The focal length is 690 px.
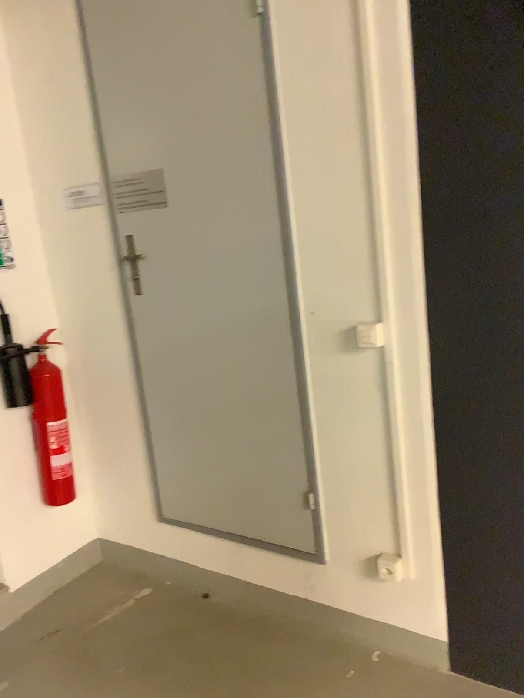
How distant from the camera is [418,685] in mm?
2189

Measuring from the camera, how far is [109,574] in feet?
10.3

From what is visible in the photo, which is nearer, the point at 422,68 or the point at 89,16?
the point at 422,68

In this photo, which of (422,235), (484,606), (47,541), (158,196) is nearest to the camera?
(422,235)

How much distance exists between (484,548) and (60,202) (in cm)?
211

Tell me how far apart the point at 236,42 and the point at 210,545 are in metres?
1.87

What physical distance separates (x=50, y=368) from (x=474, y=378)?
1.72 metres

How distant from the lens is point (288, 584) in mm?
2608

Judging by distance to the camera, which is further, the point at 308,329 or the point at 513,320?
the point at 308,329

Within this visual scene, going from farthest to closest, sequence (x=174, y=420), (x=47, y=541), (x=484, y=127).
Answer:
(x=47, y=541) > (x=174, y=420) > (x=484, y=127)

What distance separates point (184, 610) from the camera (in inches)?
109

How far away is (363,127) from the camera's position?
1.99 m

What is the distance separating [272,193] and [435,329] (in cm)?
68

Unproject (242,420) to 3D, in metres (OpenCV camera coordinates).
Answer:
(-0.07, 0.26, 2.52)

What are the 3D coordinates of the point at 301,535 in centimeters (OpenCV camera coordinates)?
(14, 67, 248)

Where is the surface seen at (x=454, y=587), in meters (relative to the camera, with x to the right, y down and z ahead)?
(0.61, 0.75, 2.16)

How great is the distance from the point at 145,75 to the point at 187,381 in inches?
43.4

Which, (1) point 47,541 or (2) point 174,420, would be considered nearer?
(2) point 174,420

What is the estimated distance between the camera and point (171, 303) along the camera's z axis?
8.58 feet

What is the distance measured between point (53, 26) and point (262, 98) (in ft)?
3.51

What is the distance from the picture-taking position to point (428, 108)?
188cm

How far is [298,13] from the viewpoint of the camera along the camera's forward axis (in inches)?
80.5

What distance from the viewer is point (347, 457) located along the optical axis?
90.6 inches
